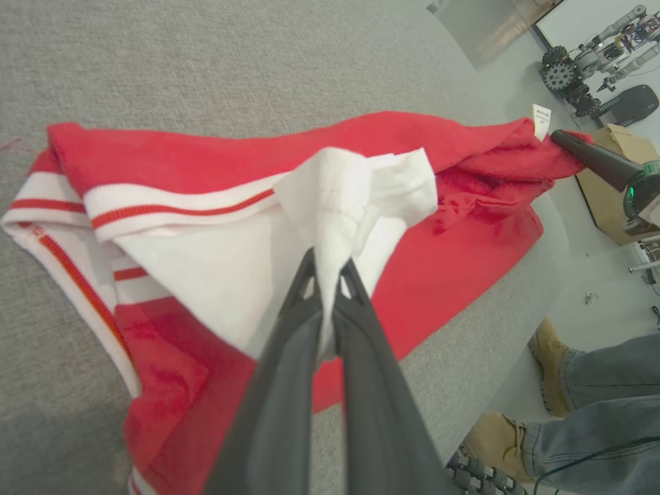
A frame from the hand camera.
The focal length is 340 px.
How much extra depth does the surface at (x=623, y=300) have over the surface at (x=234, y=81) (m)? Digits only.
1.48
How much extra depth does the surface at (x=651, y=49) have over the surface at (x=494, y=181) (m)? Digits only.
2.17
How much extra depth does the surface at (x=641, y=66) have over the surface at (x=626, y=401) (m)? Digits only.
1.99
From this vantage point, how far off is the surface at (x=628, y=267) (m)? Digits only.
1.91
